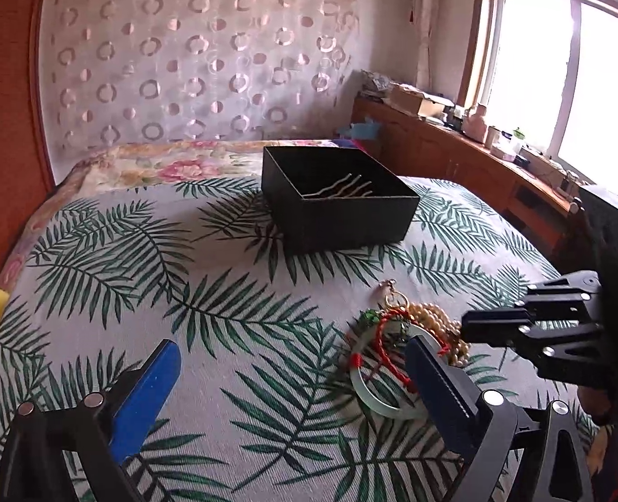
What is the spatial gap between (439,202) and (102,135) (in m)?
2.114

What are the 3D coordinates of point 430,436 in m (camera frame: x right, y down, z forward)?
(0.077, 0.112, 0.131)

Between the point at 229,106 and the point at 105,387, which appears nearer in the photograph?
the point at 105,387

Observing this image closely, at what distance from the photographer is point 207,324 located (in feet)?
0.574

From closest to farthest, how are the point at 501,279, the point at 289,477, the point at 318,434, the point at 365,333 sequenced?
1. the point at 289,477
2. the point at 318,434
3. the point at 365,333
4. the point at 501,279

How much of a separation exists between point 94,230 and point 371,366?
0.952 ft

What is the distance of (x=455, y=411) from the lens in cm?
6.7

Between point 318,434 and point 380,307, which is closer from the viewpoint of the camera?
point 318,434

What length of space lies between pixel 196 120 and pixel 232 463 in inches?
81.90

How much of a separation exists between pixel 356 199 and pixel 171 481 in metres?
0.234

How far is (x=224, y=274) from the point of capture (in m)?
0.214

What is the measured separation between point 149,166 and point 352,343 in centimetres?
116.3

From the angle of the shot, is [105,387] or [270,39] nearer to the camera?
[105,387]

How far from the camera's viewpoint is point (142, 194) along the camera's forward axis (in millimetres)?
293

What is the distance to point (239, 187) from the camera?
331mm

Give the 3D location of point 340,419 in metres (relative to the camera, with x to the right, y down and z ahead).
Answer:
(0.019, 0.096, 0.138)

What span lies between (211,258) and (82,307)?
0.118 m

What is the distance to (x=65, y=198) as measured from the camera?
2.189 feet

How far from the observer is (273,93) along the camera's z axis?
1.818 m

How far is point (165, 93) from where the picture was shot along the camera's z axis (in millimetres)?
1510

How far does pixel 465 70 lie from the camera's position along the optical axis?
145.6 cm

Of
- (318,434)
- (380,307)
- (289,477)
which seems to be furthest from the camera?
(380,307)

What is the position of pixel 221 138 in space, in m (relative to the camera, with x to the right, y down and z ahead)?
(-0.640, -0.850, 1.896)
